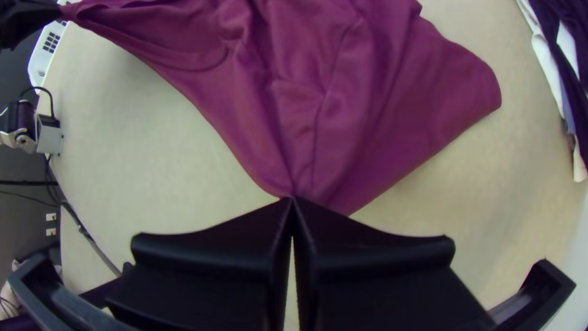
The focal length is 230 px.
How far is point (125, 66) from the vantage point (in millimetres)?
245

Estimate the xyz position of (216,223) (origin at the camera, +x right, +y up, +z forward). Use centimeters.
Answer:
(-7.9, -6.0, 22.2)

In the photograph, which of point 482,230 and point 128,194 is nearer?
point 482,230

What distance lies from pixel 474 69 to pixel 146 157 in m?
0.38

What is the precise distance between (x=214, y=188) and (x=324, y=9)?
7.77 inches

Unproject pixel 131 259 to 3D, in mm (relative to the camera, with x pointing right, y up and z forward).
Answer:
(-226, -139, 247)

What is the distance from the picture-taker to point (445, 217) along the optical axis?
18.5cm

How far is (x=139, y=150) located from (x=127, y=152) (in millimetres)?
27

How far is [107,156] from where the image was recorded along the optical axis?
250 mm

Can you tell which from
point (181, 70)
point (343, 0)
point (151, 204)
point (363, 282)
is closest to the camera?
point (363, 282)

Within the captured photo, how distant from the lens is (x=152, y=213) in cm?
23.6

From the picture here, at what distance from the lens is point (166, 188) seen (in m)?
0.23

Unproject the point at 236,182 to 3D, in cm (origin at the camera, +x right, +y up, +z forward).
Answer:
(-5.5, -1.7, 21.6)

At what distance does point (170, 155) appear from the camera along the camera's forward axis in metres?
0.23

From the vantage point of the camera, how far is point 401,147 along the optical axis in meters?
0.18

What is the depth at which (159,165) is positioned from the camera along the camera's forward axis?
232mm

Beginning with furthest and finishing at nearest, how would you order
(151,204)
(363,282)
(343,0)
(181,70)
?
(151,204), (181,70), (343,0), (363,282)

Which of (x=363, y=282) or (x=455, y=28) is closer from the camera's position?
(x=363, y=282)

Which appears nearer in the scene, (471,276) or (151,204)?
(471,276)

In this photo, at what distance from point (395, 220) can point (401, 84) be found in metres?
0.12

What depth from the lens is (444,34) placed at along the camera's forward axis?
0.582 ft

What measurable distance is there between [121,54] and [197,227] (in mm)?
279

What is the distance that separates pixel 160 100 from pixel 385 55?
245 millimetres
